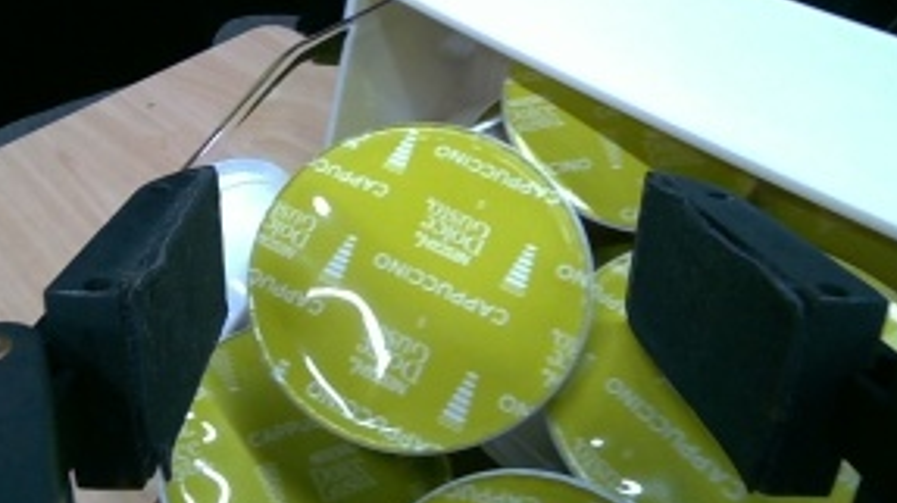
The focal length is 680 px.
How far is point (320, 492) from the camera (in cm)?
10.8
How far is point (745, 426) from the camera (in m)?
0.070
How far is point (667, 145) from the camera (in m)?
0.130
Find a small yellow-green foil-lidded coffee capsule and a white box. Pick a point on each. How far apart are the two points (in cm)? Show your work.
Small yellow-green foil-lidded coffee capsule: pixel (420, 279), depth ≈ 10.5 cm
White box: pixel (886, 126), depth ≈ 11.8 cm
Difference across the image ≈ 8.6 cm
Depth difference = 11.8 - 10.5 = 1.3 cm
Straight-line distance = sqrt(difference across the image^2 + depth difference^2) = sqrt(8.6^2 + 1.3^2) = 8.7 cm
